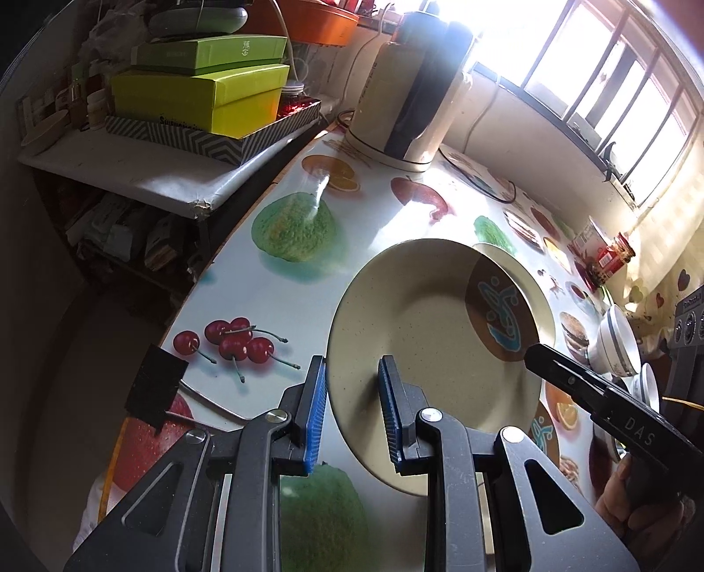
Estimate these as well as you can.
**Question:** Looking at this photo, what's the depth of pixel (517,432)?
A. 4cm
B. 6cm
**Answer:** B

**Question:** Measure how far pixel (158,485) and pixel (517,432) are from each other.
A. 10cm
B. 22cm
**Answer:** A

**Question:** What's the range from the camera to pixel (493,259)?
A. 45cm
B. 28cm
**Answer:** B

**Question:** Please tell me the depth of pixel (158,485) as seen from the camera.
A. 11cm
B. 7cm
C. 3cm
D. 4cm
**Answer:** D

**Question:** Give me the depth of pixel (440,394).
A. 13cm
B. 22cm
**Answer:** A

